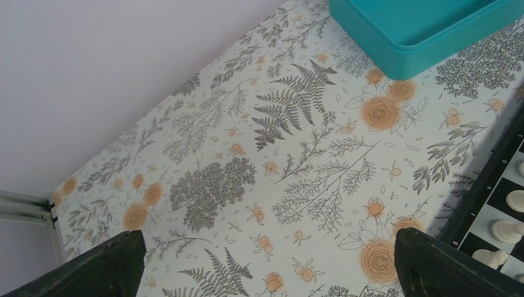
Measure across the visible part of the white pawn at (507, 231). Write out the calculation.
Actual size ≈ 1.8 cm
Opposite edges: (506, 242), (509, 222)
Size in pixels = √((509 − 506)² + (242 − 222)²) = 20 px
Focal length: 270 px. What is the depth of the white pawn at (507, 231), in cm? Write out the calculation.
Depth = focal length × actual size / size in pixels = 270 × 1.8 / 20 = 24.3 cm
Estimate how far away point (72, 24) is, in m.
0.32
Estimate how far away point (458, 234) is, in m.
0.25
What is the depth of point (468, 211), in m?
0.25
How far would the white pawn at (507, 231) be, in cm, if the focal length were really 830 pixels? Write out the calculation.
Depth = focal length × actual size / size in pixels = 830 × 1.8 / 20 = 74.7 cm
